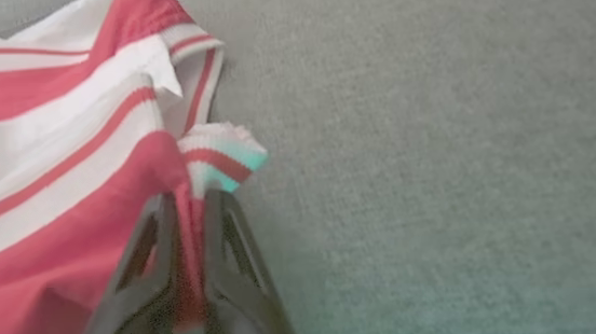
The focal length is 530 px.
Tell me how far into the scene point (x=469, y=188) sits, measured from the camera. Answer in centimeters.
Roughly 15 cm.
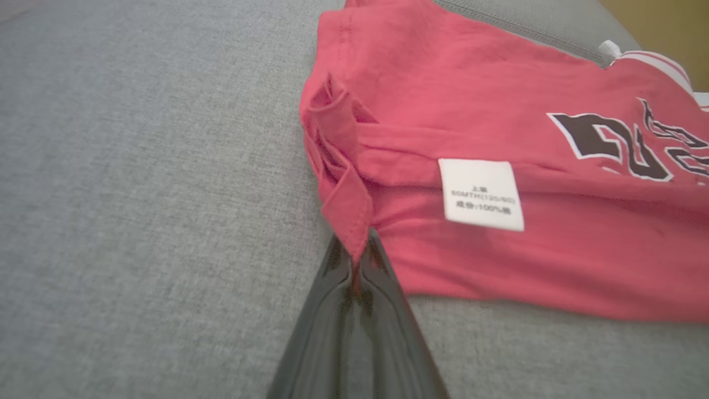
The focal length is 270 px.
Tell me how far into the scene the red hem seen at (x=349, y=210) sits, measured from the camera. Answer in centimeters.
Roughly 9 cm.
